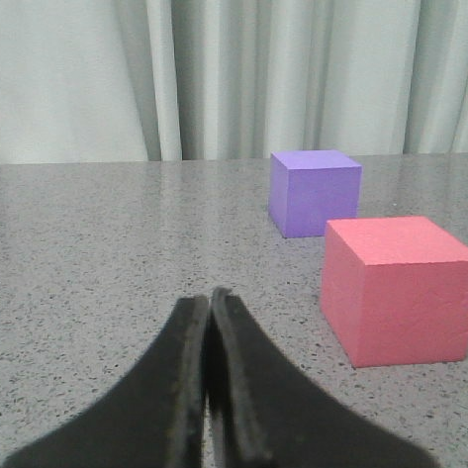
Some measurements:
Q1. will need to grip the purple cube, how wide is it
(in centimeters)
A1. approx. 7.8 cm

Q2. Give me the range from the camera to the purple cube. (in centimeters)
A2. approx. 39.1 cm

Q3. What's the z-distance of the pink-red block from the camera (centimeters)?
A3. approx. 23.5 cm

